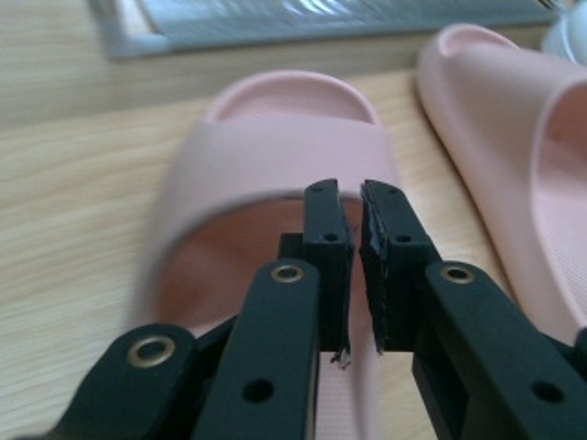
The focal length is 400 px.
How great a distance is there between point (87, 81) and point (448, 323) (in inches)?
9.44

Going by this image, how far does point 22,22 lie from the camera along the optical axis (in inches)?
9.77

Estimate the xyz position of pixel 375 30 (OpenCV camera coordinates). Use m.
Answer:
(0.067, -0.156, 0.321)

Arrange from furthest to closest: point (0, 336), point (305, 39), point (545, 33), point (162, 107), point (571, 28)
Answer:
point (545, 33)
point (571, 28)
point (305, 39)
point (162, 107)
point (0, 336)

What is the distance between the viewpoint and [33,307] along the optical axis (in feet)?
0.534

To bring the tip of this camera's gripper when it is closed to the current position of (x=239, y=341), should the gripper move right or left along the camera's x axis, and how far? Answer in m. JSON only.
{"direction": "left", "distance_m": 0.021}

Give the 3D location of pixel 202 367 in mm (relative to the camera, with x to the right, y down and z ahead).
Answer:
(-15, 24, 65)

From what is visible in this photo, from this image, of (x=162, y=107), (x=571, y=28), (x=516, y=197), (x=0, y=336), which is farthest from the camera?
(x=571, y=28)

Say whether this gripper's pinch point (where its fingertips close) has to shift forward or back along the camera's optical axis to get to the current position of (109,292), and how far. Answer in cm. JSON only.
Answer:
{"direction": "forward", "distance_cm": 6.4}

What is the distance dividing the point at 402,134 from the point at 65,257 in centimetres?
20.5

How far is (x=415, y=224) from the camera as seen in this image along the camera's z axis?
0.089 m

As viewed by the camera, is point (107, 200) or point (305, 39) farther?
point (305, 39)

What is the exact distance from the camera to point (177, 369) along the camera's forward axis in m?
0.058

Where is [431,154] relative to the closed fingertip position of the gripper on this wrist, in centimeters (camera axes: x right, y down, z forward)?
(7.9, -3.9, 15.1)

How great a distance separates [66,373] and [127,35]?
0.196m

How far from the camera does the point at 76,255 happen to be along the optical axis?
0.581ft

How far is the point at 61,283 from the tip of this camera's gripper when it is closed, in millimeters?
128

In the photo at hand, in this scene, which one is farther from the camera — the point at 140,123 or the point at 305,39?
the point at 305,39

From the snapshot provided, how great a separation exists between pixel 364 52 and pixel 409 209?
0.249 meters

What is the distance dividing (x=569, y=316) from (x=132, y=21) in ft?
1.012

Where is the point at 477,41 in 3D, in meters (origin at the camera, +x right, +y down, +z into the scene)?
(0.136, -0.133, 0.283)

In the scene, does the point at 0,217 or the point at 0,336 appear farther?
the point at 0,217

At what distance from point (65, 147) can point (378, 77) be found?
20.9 centimetres

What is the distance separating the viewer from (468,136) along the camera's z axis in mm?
238

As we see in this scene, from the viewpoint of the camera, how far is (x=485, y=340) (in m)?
0.058

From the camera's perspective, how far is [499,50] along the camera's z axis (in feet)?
0.779

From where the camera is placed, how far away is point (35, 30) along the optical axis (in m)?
0.247
